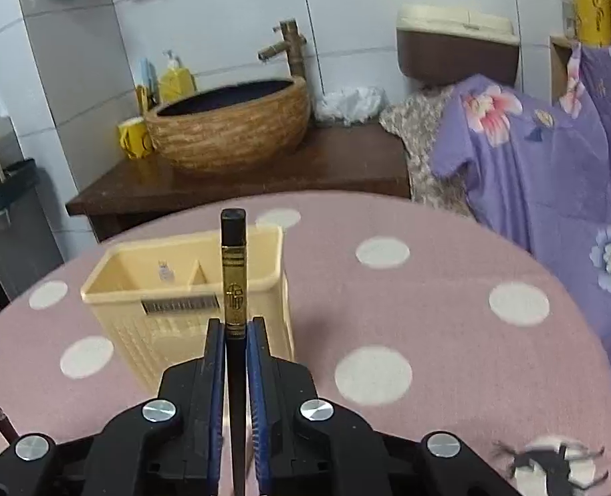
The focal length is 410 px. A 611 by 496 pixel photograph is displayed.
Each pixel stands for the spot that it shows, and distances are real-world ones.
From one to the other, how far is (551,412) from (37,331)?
0.608 metres

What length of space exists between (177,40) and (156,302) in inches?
42.92

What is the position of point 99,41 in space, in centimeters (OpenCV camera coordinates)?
(-58.2, -60.6, 98.1)

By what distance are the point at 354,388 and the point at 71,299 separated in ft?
1.396

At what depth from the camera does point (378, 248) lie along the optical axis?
54.1 centimetres

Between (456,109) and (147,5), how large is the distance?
0.950 metres

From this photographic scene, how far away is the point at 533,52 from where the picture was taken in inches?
37.28

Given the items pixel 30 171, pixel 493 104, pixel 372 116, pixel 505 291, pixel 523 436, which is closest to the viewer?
pixel 523 436

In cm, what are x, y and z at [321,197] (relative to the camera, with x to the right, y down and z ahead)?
(2.8, -8.5, 69.6)

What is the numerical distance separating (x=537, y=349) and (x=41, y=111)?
1.090m

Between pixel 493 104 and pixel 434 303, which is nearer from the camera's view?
pixel 434 303

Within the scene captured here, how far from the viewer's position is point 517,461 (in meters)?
0.261

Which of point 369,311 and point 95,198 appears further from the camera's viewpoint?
point 95,198

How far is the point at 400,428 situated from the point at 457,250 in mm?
270

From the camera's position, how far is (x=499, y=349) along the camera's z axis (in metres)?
0.362

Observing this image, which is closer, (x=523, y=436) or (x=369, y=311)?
(x=523, y=436)

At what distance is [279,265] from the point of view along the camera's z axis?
0.851 ft

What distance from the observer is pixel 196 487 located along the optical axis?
2.42 inches

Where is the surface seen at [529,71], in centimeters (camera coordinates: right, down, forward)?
(66.7, -48.3, 98.2)

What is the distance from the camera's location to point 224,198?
0.799m

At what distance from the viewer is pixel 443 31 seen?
76.6cm

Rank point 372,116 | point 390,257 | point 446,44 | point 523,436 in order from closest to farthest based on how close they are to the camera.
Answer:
point 523,436 → point 390,257 → point 446,44 → point 372,116

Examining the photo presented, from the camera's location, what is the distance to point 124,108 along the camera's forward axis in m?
1.119
